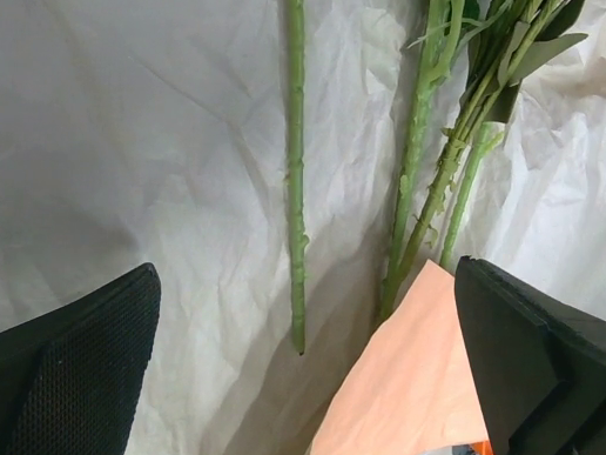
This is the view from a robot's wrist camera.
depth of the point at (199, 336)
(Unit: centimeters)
I'd say 20.1 cm.

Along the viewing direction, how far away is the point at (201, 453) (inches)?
Around 9.2 in.

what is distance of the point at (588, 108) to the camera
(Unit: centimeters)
24.9 cm from the camera.

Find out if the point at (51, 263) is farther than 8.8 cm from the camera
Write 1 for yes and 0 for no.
1

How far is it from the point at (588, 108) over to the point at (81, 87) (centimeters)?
Just about 23.4 cm.

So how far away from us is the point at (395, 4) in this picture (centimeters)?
Somewhere near 17.7 cm.

